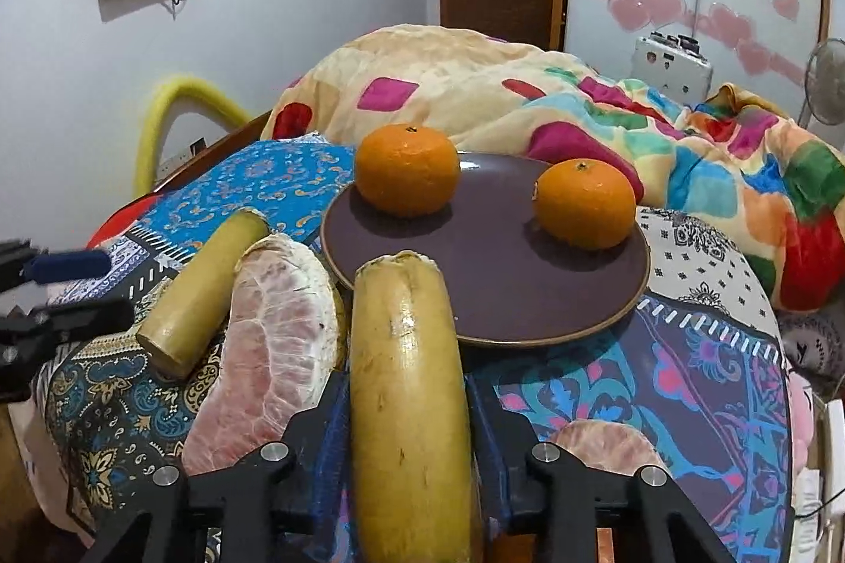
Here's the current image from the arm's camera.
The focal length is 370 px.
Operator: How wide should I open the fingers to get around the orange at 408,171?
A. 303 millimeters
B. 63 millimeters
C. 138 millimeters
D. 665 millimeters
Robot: B
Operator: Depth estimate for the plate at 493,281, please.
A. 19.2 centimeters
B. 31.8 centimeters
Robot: A
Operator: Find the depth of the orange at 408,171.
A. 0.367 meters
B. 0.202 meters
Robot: B
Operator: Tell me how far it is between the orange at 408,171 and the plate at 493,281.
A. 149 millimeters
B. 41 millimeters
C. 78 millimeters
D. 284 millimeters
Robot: C
